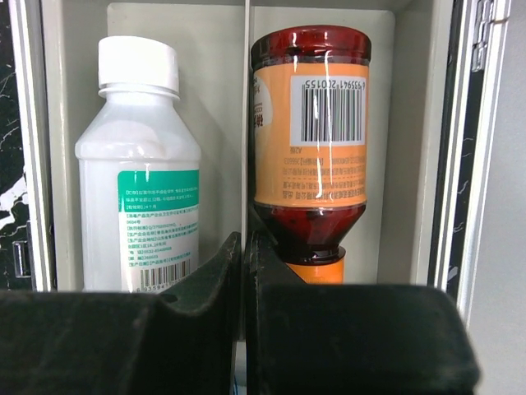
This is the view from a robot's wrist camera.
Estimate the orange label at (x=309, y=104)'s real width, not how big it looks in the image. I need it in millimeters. 40 millimeters
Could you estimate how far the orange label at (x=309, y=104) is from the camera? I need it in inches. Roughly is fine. 4 inches
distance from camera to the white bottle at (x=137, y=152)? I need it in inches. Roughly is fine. 4 inches
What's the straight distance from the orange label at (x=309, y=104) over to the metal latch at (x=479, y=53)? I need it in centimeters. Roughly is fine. 8 centimeters
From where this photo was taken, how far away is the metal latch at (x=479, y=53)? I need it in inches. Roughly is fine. 5 inches
